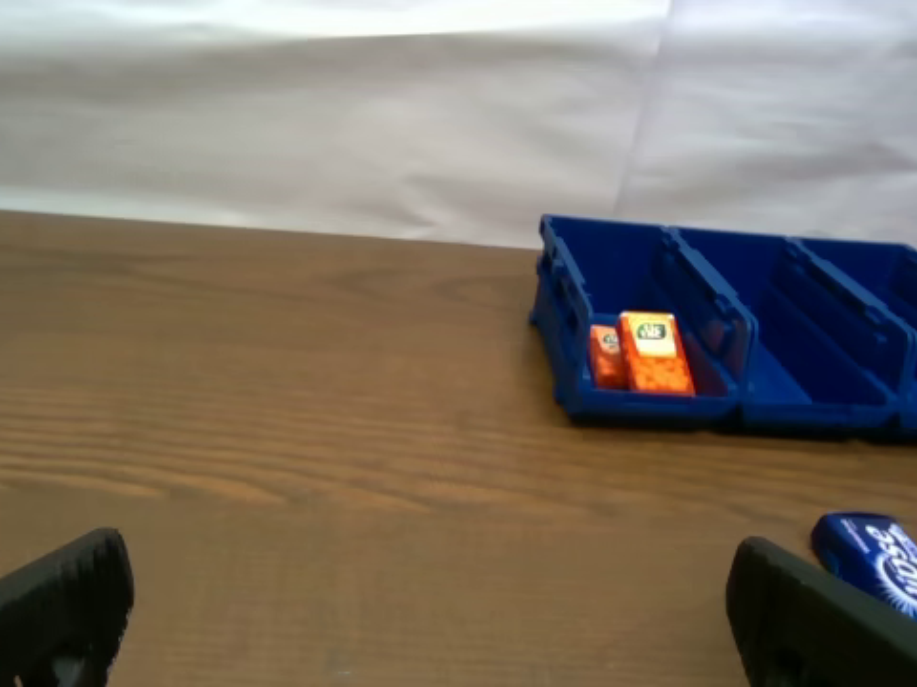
- find the forward offset of the blue tin at (898, 573) from the fingertips along the gripper's pointing direction
I need it in mm. Reply in plain English.
- The forward distance from the fingertips along the tool axis to the blue tin at (898, 573) is 146 millimeters.
- How big is the sideways gap from the hand to the blue tin at (898, 573), and which way? I need it in mm. Reply in plain English.
- To be in line with the blue tin at (898, 573), the fingertips should slide 211 millimeters right.
- how much distance between gripper fingers and the orange box at (654, 353)
I need it in mm. Reply in plain English.
- The orange box at (654, 353) is located 328 millimeters from the end effector's fingertips.
- Is the blue tin at (898, 573) higher or lower than the gripper's aim point in the wrist camera, and by what distance? I need it in mm. Reply in plain English.
- Relative to where the jaws point in the wrist view, the blue tin at (898, 573) is 144 millimeters down.
